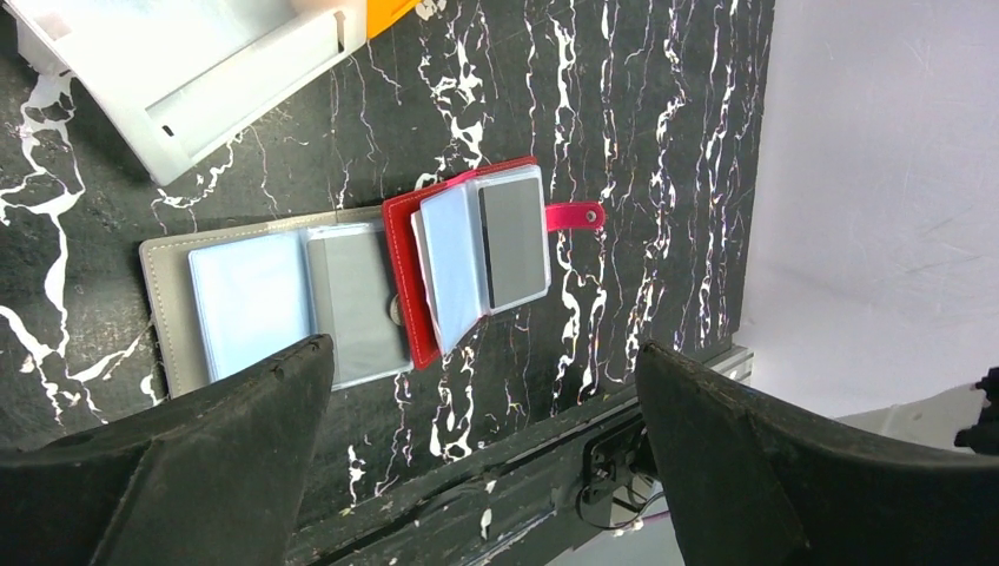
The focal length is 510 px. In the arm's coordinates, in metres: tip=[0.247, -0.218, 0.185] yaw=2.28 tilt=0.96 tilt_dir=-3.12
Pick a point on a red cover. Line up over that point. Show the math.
Red cover: at (401, 206)
Where the gripper would land: (282, 278)
Gap right in the picture ≈ 0.063 m
Gap up in the picture ≈ 0.035 m
Picture right, in the arm's axes = (cos(yaw), sin(yaw)) = (cos(2.28), sin(2.28)) = (-0.651, 0.759)
Picture up, in the arm's axes = (-sin(yaw), cos(yaw)) = (-0.759, -0.651)
Move = gap right * picture right + gap up * picture up = 0.063 * (-0.651, 0.759) + 0.035 * (-0.759, -0.651) = (-0.068, 0.025) m
New position = tip + move = (0.247, -0.218) + (-0.068, 0.025) = (0.179, -0.193) m
Distance to move = sqrt((-0.068)^2 + 0.025^2) = 0.072 m
Lined up to begin with (within 0.02 m)? 0.072 >= 0.02, so no
